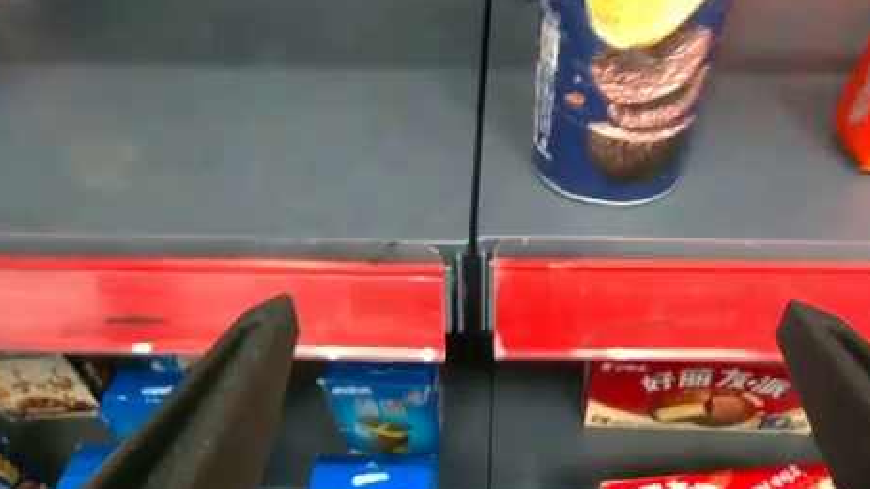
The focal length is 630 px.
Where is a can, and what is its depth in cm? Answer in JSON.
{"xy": [625, 41], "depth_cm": 20.8}
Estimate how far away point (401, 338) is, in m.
0.262
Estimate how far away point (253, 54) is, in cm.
34.6
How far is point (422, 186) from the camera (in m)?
0.271
